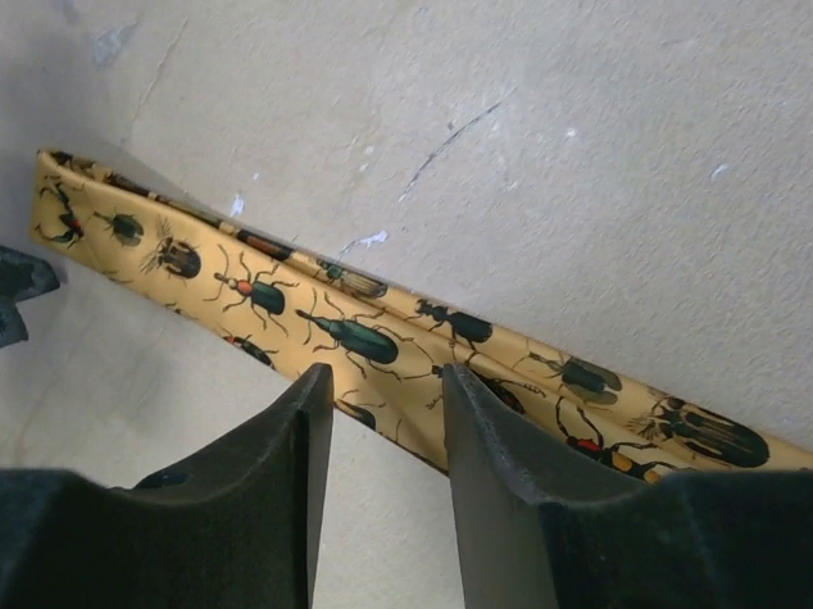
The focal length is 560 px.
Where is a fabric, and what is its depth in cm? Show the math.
Pixel: (290, 307)
Edges: (383, 436), (438, 301)
Size in the image = sqrt((438 - 383)^2 + (436 - 301)^2) = 146 px
Physical size ≈ 4.3 cm
Depth = focal length * physical size / size in the image = 560 * 4.3 / 146 = 16.5 cm
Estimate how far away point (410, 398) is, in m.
0.156
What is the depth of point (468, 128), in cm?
14.3
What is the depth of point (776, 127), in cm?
11.2
